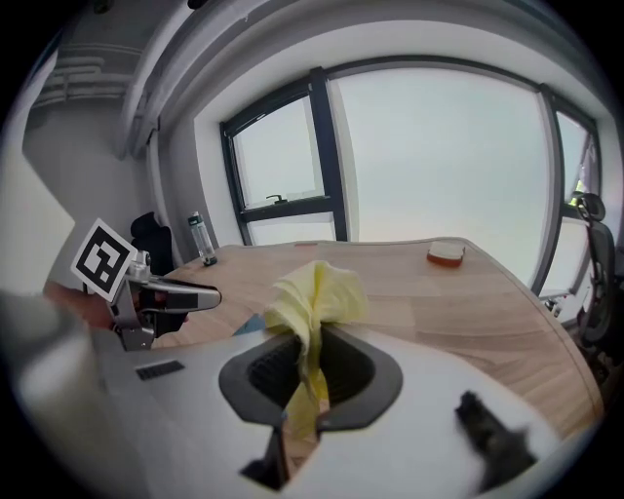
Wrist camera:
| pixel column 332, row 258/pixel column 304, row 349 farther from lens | Pixel column 332, row 258 |
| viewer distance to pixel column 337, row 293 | 10.2 centimeters |
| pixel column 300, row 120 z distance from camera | 81.6 centimeters |
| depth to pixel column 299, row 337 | 8.4 centimeters |
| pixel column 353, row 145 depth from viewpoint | 77.4 centimeters |
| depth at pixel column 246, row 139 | 101.9 centimeters |
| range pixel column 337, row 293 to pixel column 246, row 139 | 145.1 centimeters |
